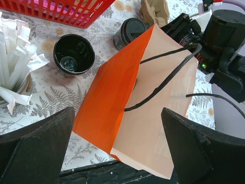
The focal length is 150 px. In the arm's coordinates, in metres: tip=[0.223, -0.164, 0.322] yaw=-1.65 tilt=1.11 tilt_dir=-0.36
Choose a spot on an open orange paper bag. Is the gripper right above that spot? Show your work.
Open orange paper bag: at (111, 96)
Spot straight below the gripper: (64, 115)
Error right in the image ≈ 0.041 m
Error up in the image ≈ 0.029 m
Image right, in the arm's axes = (cos(yaw), sin(yaw)) = (cos(-1.65), sin(-1.65)) = (-0.079, -0.997)
Image up, in the arm's axes = (-sin(yaw), cos(yaw)) = (0.997, -0.079)
Move = error right × image right + error up × image up = 0.041 × (-0.079, -0.997) + 0.029 × (0.997, -0.079) = (0.026, -0.043) m
Target = tip + move = (0.223, -0.164) + (0.026, -0.043) = (0.249, -0.207) m
Length of the move = √(0.026² + (-0.043)²) = 0.050 m
Lined up (within 0.02 m)? 0.050 ≥ 0.02, so no
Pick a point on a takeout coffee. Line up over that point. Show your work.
Takeout coffee: at (73, 53)
Spot straight below the gripper: (64, 115)
Error right in the image ≈ 0.007 m
Error up in the image ≈ 0.161 m
Image right, in the arm's axes = (cos(yaw), sin(yaw)) = (cos(-1.65), sin(-1.65)) = (-0.079, -0.997)
Image up, in the arm's axes = (-sin(yaw), cos(yaw)) = (0.997, -0.079)
Move = error right × image right + error up × image up = 0.007 × (-0.079, -0.997) + 0.161 × (0.997, -0.079) = (0.160, -0.020) m
Target = tip + move = (0.223, -0.164) + (0.160, -0.020) = (0.383, -0.184) m
Length of the move = √(0.160² + (-0.020)²) = 0.161 m
Lined up already (within 0.02 m)? 0.161 ≥ 0.02, so no
